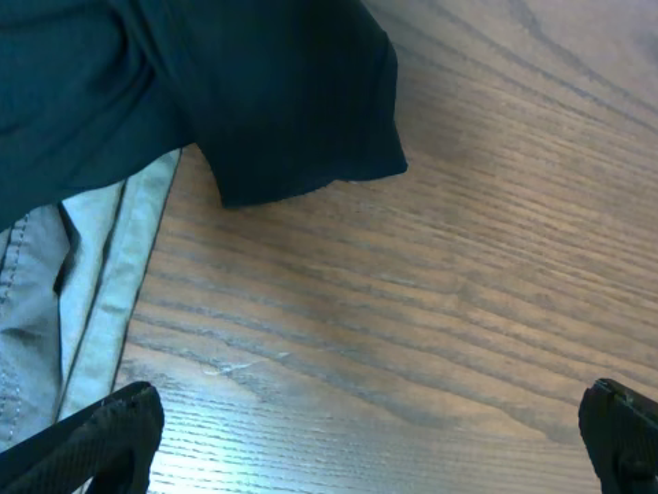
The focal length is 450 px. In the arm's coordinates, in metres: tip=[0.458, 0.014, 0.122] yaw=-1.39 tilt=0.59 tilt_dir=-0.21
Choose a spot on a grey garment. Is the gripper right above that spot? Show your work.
Grey garment: pixel (11, 338)
Spot straight below the gripper: (305, 337)
Gap right in the picture ≈ -0.114 m
Gap up in the picture ≈ 0.005 m
Picture right, in the arm's axes = (cos(yaw), sin(yaw)) = (cos(-1.39), sin(-1.39)) = (0.180, -0.984)
Picture up, in the arm's axes = (-sin(yaw), cos(yaw)) = (0.984, 0.180)
Move = gap right × picture right + gap up × picture up = -0.114 × (0.180, -0.984) + 0.005 × (0.984, 0.180) = (-0.016, 0.113) m
Goal = tip + move = (0.458, 0.014) + (-0.016, 0.113) = (0.442, 0.127) m
Distance to move = √((-0.016)² + 0.113²) = 0.114 m
Lined up (within 0.02 m)? 0.114 ≥ 0.02, so no
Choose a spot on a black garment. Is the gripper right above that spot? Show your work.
Black garment: pixel (82, 84)
Spot straight below the gripper: (305, 337)
Gap right in the picture ≈ -0.092 m
Gap up in the picture ≈ 0.101 m
Picture right, in the arm's axes = (cos(yaw), sin(yaw)) = (cos(-1.39), sin(-1.39)) = (0.180, -0.984)
Picture up, in the arm's axes = (-sin(yaw), cos(yaw)) = (0.984, 0.180)
Move = gap right × picture right + gap up × picture up = -0.092 × (0.180, -0.984) + 0.101 × (0.984, 0.180) = (0.083, 0.109) m
Goal = tip + move = (0.458, 0.014) + (0.083, 0.109) = (0.541, 0.123) m
Distance to move = √(0.083² + 0.109²) = 0.137 m
Lined up (within 0.02 m)? 0.137 ≥ 0.02, so no
